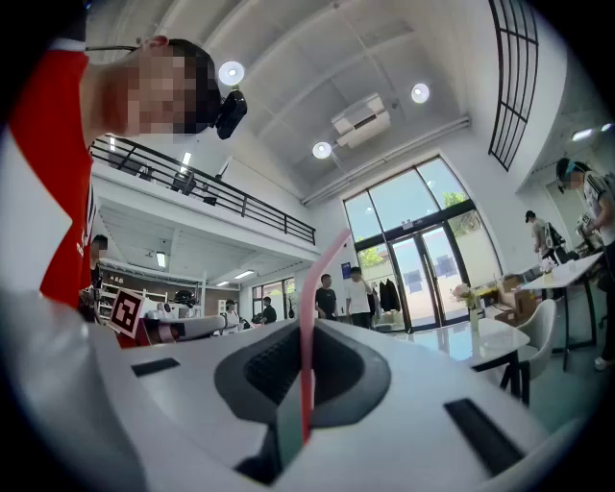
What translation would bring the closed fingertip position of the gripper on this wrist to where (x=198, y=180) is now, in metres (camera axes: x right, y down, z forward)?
(-2.372, -1.475, 2.385)

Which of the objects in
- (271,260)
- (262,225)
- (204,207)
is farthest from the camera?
(271,260)

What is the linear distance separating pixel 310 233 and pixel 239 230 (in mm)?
2449

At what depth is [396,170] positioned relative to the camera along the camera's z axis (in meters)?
3.642

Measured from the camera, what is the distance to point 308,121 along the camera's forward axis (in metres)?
3.400

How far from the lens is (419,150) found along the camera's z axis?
3.105m

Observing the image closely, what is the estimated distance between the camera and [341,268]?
3.970 m

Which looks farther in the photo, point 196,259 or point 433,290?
point 196,259

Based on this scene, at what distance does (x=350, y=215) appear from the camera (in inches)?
178.35

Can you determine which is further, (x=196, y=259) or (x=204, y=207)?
(x=196, y=259)

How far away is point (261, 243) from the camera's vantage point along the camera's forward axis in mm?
2993

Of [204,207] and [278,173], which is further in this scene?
[278,173]

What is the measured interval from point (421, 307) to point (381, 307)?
983mm

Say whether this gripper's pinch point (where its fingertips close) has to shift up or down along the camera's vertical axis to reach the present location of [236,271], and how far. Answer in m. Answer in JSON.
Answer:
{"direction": "down", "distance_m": 0.743}

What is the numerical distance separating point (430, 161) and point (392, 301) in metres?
4.104

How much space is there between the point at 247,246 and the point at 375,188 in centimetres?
405.5

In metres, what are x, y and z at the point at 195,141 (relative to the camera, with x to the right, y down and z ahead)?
(-3.679, -3.384, 3.331)

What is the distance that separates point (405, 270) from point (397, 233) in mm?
991

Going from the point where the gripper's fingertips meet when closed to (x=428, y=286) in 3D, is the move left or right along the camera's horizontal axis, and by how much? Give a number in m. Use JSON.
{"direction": "right", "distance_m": 2.779}

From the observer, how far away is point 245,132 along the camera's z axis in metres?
3.489

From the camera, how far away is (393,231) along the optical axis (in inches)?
139.07

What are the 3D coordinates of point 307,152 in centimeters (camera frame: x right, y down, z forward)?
(-6.0, -310.3, 427.4)

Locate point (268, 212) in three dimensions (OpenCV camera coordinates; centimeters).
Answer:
(-105.4, -86.5, 357.7)

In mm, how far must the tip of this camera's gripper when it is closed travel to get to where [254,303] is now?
7070

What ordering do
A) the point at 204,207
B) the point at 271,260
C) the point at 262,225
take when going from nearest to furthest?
the point at 204,207 → the point at 262,225 → the point at 271,260

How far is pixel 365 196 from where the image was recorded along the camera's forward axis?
434.5cm

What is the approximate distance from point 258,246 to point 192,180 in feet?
6.607
